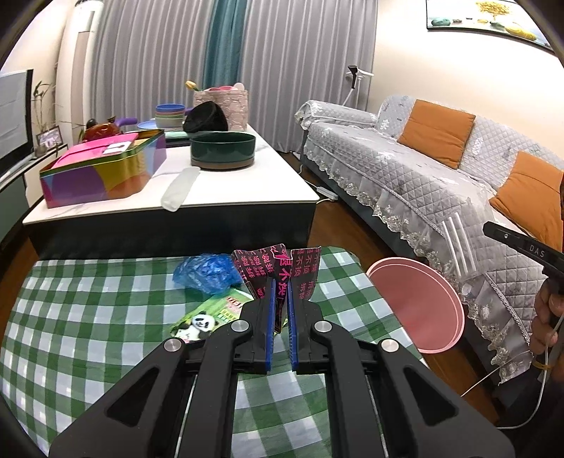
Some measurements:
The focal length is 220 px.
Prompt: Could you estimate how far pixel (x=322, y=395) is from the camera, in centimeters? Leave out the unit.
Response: 18.3

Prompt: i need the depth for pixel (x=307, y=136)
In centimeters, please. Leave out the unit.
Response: 159.5

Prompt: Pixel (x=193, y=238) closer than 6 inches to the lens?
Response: Nope

